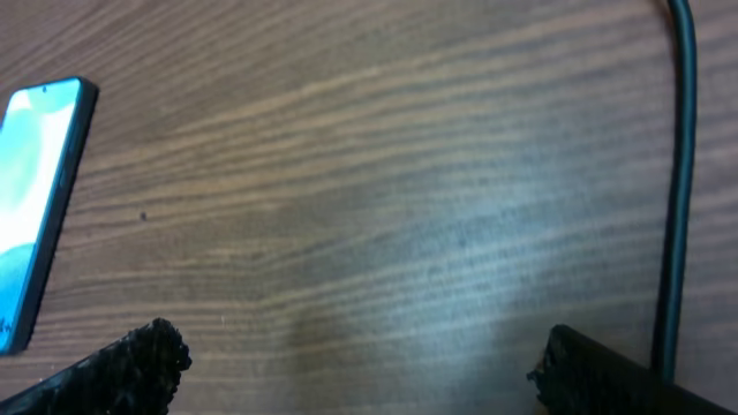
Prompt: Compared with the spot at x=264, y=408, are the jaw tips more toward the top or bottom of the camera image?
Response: The jaw tips are closer to the top edge than the spot at x=264, y=408.

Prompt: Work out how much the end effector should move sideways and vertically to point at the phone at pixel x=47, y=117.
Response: Correction is 0.193 meters to the left and 0.027 meters up.

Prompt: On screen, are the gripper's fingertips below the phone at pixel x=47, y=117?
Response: Yes.

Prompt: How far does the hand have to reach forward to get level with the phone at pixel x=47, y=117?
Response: 0.153 meters more.

